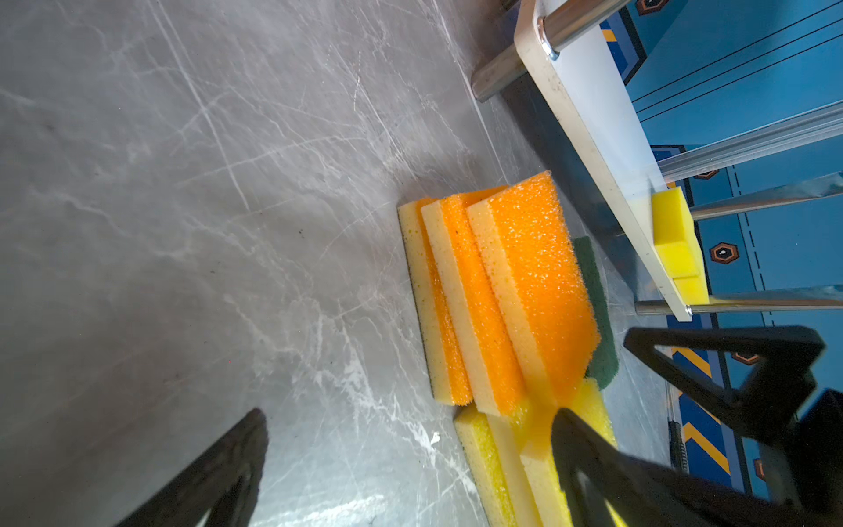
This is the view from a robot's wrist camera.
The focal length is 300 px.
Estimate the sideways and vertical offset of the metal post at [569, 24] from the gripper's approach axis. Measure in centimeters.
11.5 cm right, 13.2 cm up
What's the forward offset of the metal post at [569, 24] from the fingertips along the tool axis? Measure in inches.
about 7.6 in
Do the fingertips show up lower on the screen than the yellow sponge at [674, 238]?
yes
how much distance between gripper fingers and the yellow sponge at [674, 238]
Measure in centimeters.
about 41.1 cm
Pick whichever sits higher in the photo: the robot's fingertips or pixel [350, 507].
the robot's fingertips
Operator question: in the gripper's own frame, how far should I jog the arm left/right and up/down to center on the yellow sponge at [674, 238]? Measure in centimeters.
31.6 cm right, 4.9 cm down
